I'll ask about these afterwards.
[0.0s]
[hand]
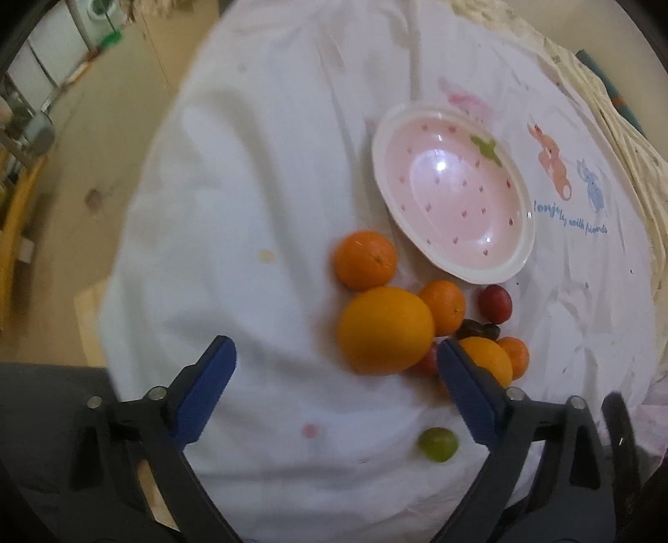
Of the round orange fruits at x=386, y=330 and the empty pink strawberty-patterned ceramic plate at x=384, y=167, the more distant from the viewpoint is the empty pink strawberty-patterned ceramic plate.
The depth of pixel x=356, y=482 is 5.7 inches.
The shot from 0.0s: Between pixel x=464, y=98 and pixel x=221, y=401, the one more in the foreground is pixel x=221, y=401.
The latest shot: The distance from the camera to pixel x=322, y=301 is 7.0 inches.
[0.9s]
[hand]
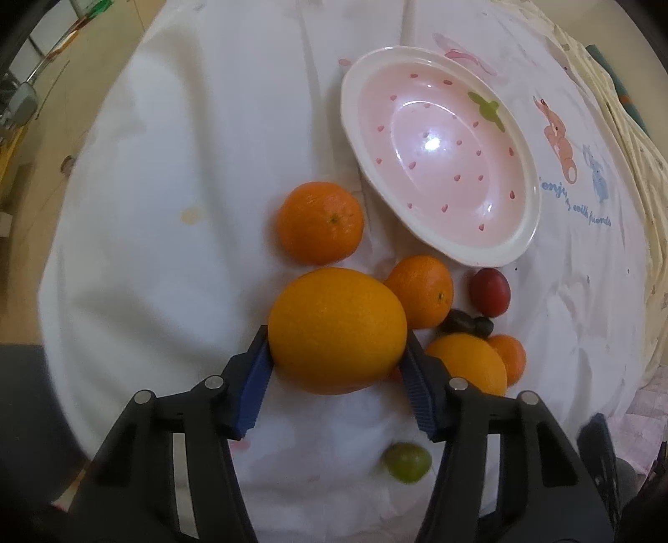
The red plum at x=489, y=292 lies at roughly 6.3 inches from the camera.
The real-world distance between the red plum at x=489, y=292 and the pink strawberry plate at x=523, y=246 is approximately 2.1 inches.
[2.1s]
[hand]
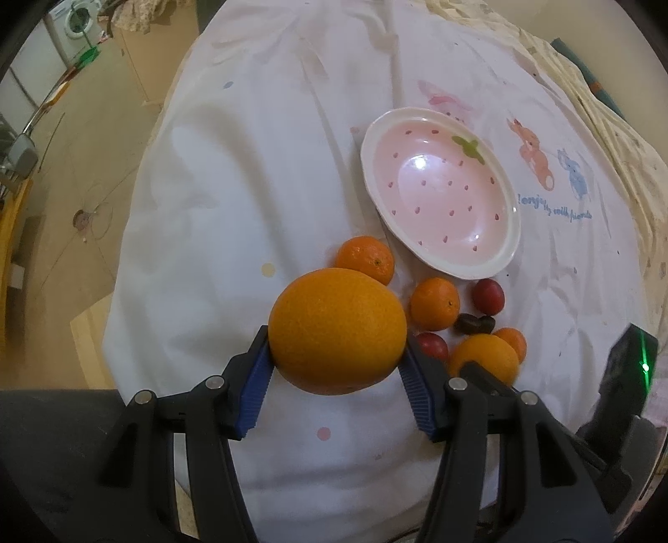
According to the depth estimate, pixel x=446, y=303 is 7.4 inches from the camera.
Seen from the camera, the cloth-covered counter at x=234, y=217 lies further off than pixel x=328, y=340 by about 3.4 inches.
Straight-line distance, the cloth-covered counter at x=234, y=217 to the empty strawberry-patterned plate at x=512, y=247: 10.6 inches.
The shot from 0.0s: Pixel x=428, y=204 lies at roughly 9.0 inches from the camera.
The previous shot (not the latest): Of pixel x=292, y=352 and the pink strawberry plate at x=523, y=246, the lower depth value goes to pixel x=292, y=352.
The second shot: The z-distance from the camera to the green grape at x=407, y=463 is 4.8 inches.
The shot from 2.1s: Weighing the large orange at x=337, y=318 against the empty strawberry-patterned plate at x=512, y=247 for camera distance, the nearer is the large orange.
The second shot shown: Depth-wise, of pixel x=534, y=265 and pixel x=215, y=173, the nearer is pixel x=215, y=173.
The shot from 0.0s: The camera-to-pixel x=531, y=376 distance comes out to 7.6 inches.
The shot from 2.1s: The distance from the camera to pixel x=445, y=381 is 3.0 inches.
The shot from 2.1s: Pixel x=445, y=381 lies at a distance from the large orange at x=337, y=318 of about 1.8 inches.
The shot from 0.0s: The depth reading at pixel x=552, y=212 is 9.7 inches.
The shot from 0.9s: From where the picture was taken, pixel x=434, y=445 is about 5.7 inches away.
